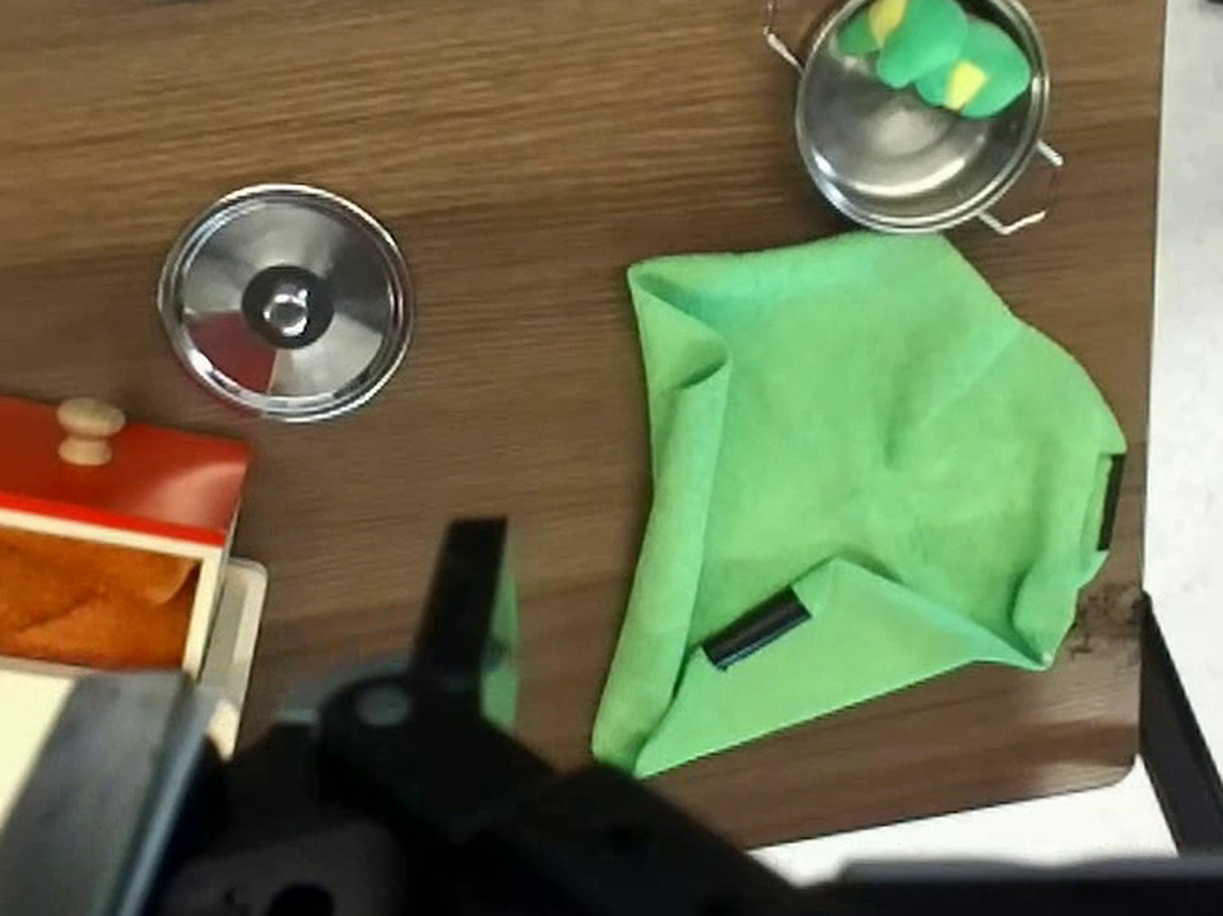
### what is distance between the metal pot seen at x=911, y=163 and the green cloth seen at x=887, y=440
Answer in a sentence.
That's roughly 0.116 m.

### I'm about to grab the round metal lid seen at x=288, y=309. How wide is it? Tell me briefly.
Around 0.092 m, I'd say.

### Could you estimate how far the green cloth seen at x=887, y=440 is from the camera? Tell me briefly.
About 0.566 m from the camera.

